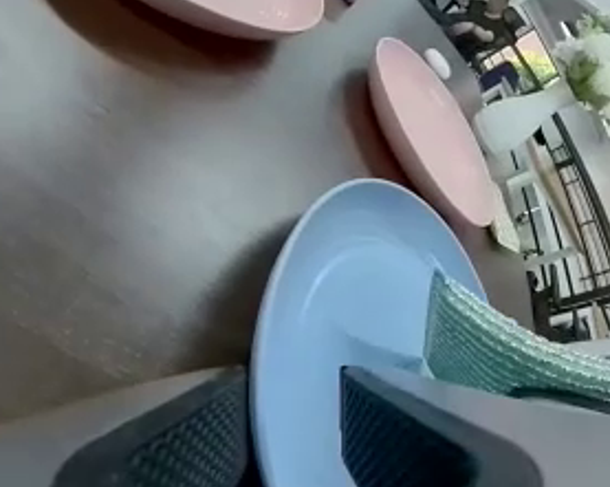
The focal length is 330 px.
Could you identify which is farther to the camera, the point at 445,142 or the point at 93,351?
the point at 445,142

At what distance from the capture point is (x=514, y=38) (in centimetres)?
234.7

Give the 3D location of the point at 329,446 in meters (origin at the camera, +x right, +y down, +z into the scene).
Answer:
(0.012, 0.103, 0.156)

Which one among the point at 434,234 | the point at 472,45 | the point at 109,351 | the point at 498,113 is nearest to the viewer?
the point at 109,351

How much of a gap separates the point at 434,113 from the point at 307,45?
9.26 inches

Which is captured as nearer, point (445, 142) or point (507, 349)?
point (507, 349)

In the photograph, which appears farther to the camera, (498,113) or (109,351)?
(498,113)

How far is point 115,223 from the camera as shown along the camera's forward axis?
130mm

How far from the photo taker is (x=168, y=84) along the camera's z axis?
6.54 inches

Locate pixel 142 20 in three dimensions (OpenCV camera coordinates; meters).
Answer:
(-0.100, -0.134, 0.165)

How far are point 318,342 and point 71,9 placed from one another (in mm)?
228

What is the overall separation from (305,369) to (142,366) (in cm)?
7.7

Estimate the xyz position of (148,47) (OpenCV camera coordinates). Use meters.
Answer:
(-0.092, -0.113, 0.163)

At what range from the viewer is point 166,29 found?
0.17m

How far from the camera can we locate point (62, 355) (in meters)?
0.10

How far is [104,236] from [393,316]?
0.601 ft

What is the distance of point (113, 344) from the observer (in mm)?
116

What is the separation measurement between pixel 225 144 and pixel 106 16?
10.5 cm

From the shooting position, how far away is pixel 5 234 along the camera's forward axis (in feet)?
0.32

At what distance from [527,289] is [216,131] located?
54.8 cm

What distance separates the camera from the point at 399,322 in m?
0.23

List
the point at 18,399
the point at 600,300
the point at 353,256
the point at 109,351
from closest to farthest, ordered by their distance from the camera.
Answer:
the point at 18,399, the point at 109,351, the point at 353,256, the point at 600,300

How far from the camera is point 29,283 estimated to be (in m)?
0.10
